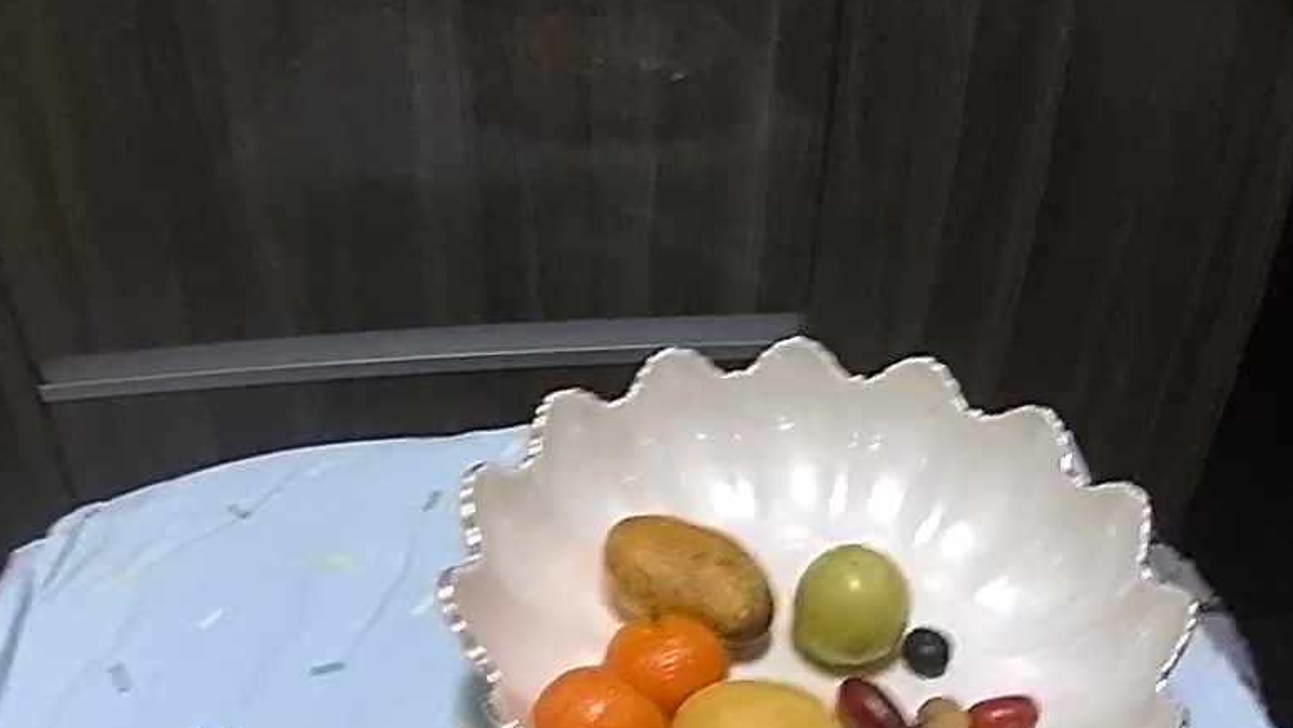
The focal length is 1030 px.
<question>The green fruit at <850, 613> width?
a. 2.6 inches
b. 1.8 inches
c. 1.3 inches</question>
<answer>b</answer>
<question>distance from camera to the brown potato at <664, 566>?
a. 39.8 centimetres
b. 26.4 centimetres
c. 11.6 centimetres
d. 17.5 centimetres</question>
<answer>a</answer>
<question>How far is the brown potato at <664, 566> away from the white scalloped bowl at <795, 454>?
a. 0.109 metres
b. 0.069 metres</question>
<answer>a</answer>
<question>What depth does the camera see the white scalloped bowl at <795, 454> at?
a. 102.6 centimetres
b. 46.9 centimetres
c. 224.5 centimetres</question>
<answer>b</answer>
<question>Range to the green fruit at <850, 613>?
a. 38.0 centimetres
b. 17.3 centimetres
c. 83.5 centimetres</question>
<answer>a</answer>
